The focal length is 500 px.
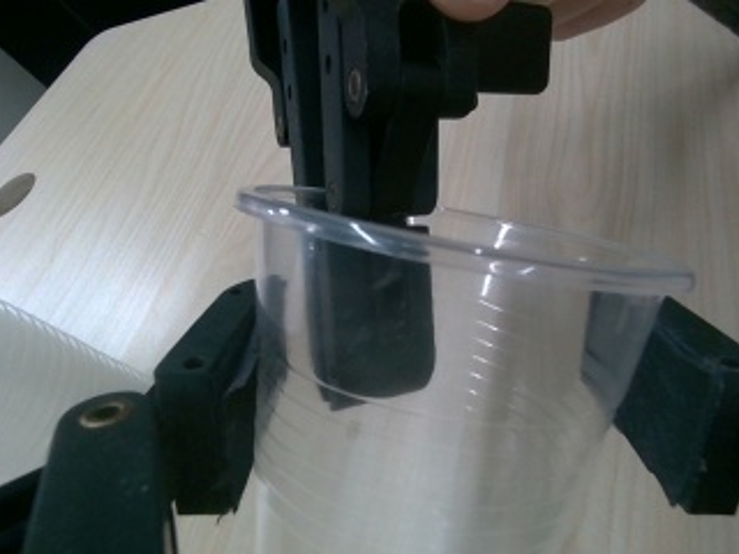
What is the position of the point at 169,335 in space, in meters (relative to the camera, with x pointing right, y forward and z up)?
(-0.102, 0.260, -0.030)

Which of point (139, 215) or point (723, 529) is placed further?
point (139, 215)

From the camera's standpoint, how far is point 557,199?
21.9 cm

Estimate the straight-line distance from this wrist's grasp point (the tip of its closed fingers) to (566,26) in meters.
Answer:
0.09

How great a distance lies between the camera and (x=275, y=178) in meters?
0.30

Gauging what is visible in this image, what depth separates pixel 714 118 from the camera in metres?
0.21

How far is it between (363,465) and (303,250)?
3.0cm

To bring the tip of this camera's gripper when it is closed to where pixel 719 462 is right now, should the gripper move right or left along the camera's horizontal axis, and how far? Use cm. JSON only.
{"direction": "right", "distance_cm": 3.6}

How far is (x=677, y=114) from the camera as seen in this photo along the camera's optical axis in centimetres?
22.0

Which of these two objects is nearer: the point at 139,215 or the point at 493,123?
the point at 493,123

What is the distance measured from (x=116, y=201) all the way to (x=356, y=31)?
0.32 metres

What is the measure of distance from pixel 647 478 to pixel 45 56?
59.64 inches

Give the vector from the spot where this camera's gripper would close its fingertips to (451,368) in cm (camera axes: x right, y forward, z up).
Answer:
(-0.3, -5.1, -0.4)

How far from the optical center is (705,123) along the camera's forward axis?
0.696 feet

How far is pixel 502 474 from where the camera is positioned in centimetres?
6.8

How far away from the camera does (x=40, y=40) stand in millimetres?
1214

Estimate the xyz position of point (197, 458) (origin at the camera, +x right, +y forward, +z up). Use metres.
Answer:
(-0.023, 0.068, -0.025)

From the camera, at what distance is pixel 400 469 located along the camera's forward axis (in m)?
0.07

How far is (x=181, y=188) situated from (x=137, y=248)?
49 mm

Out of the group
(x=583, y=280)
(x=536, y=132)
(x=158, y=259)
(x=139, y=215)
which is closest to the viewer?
(x=583, y=280)

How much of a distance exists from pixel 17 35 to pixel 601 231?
144.7 cm

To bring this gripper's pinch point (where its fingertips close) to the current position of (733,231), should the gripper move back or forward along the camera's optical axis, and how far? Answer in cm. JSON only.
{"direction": "forward", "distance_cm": 6.9}

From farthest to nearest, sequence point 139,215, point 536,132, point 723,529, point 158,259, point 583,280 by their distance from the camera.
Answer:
1. point 139,215
2. point 158,259
3. point 536,132
4. point 723,529
5. point 583,280

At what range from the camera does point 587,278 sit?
6.0 cm

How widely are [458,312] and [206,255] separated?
24.7 centimetres

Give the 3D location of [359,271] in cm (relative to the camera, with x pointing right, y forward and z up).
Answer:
(-0.1, 6.1, 0.1)

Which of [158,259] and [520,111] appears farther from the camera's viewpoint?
[158,259]
